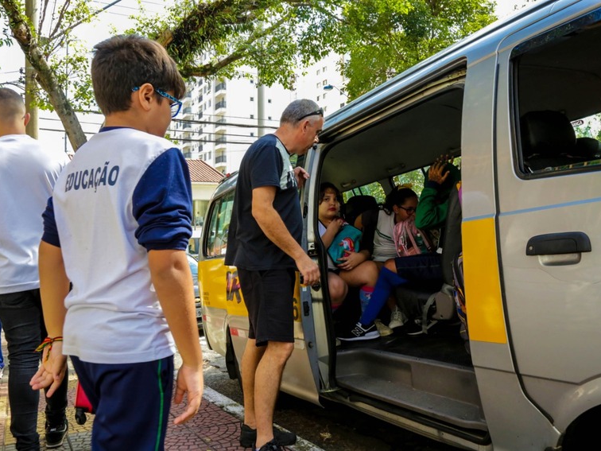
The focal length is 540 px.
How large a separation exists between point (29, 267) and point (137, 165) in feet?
6.37

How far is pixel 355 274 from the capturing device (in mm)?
4392

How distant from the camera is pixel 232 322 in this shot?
170 inches

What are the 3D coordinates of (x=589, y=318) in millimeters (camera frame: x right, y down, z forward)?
(990, 319, 1852)

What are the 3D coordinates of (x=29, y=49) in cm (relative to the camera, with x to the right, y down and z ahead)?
(-429, -278, 844)

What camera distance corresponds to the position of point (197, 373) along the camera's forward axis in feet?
5.15

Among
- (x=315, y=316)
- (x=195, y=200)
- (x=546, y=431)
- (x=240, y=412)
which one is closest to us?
(x=546, y=431)

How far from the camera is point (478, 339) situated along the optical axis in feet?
7.42

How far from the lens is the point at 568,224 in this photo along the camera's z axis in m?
1.93

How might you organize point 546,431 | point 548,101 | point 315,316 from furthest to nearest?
point 315,316
point 548,101
point 546,431

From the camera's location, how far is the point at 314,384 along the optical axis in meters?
3.36

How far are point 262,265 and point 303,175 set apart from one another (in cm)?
75

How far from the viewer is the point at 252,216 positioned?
3270 millimetres

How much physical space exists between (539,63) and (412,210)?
2.47m

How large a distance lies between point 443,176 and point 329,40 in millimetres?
8372

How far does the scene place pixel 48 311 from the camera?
5.82 feet

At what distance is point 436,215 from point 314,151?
128cm

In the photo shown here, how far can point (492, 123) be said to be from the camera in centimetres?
227

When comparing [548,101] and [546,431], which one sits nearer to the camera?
[546,431]

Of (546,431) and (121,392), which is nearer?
(121,392)

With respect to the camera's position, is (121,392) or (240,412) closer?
(121,392)

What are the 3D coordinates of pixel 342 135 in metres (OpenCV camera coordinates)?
(0.27, -0.58, 3.49)

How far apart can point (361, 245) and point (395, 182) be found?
44.6 inches
